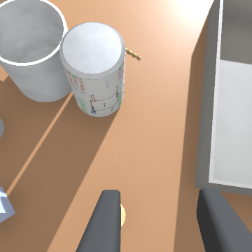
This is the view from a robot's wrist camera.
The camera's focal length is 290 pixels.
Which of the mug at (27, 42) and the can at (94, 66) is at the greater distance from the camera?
the mug
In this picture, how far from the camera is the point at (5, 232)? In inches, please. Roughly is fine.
about 14 inches
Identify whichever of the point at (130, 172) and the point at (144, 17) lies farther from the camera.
the point at (144, 17)
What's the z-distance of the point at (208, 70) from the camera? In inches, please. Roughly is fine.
about 16 inches
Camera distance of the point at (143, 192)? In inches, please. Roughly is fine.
about 15 inches
